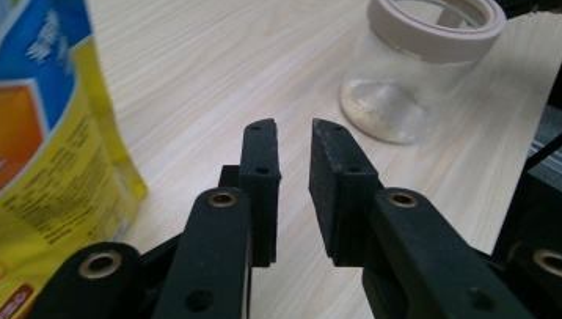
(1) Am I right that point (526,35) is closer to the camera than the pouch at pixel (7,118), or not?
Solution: no
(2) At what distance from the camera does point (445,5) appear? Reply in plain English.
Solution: The camera is 22.9 centimetres from point (445,5).
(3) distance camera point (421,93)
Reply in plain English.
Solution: Estimated at 22.4 centimetres.
